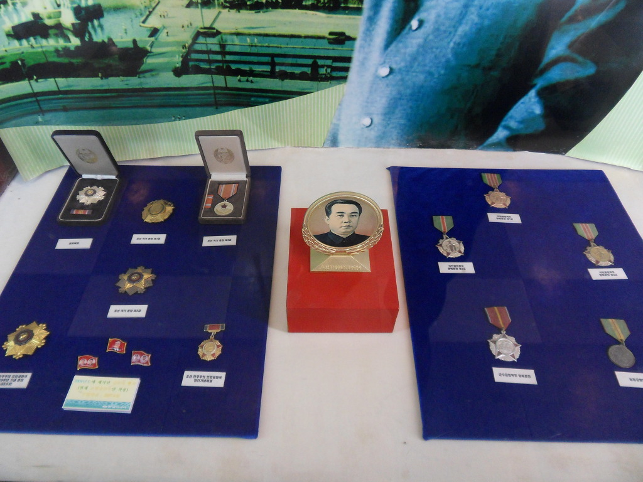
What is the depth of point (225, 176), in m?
0.757
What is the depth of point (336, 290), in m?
0.674
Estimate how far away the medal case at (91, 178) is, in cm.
79.4
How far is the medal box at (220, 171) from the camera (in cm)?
79.8
